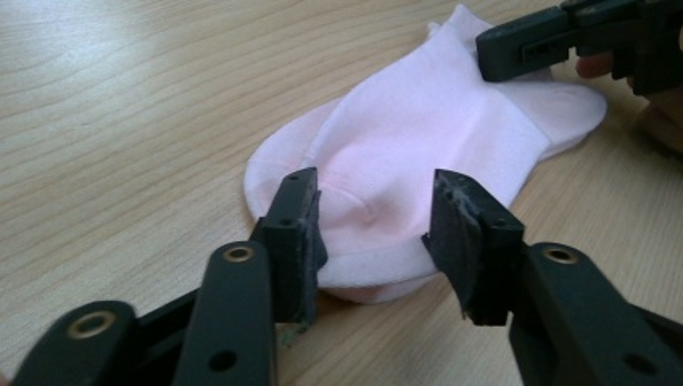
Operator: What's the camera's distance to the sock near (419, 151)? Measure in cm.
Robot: Around 13.7cm.
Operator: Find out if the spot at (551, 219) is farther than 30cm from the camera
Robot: No.
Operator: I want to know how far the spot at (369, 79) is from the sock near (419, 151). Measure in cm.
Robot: Around 3.6cm.
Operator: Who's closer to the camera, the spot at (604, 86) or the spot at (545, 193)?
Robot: The spot at (545, 193).
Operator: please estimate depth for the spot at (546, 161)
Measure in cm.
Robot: Around 17.2cm.
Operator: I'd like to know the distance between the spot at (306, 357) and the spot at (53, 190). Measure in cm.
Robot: Around 8.7cm.
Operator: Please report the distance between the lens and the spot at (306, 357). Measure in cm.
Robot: Around 9.5cm.
